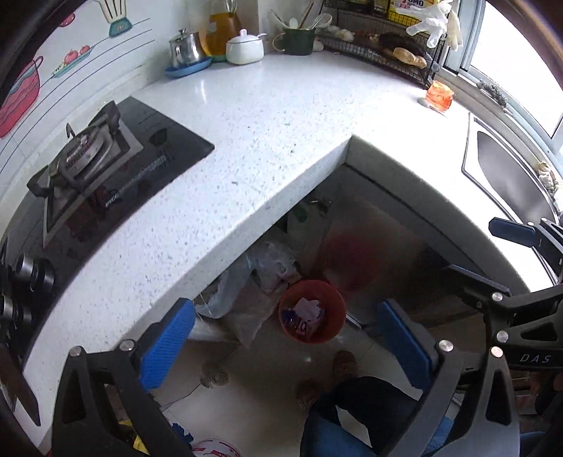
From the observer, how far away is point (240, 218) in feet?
0.60

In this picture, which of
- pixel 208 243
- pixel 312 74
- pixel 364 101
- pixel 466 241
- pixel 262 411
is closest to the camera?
pixel 208 243

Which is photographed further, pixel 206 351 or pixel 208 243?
pixel 206 351

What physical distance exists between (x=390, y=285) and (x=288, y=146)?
0.40 metres

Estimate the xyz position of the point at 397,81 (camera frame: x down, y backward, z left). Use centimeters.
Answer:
(-40.5, -39.5, -29.6)

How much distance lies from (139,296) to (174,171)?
0.14m

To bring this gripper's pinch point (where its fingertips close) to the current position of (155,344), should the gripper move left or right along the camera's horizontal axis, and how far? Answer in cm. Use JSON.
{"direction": "left", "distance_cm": 5.1}

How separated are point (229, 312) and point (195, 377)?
38.8 centimetres

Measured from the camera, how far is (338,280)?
2.096 feet

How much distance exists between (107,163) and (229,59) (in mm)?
395

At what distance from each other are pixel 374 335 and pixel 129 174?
93.6 centimetres

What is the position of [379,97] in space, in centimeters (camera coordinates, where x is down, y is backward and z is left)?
(-26.1, -31.6, -18.0)

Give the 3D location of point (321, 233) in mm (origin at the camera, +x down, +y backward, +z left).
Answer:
(-4, -489, -84)

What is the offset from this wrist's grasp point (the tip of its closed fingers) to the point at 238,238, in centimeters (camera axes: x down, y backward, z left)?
(-3.2, -6.3, 4.2)

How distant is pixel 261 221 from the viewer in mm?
208

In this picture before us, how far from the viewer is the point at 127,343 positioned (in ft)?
0.20

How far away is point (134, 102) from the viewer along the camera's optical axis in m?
0.32

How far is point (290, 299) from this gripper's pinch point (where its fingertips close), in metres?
0.66

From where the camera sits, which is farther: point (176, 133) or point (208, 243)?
point (176, 133)

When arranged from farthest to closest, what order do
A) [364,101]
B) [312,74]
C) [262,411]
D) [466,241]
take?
[262,411] → [312,74] → [364,101] → [466,241]

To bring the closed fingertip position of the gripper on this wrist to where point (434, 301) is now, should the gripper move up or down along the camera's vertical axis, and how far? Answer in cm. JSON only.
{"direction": "down", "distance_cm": 10.5}

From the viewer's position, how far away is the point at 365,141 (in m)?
0.24

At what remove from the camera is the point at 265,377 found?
29.36 inches

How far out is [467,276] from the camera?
0.307ft

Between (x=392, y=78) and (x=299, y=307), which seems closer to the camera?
(x=392, y=78)

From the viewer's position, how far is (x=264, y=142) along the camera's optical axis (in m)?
0.23

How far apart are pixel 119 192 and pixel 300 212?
389 millimetres
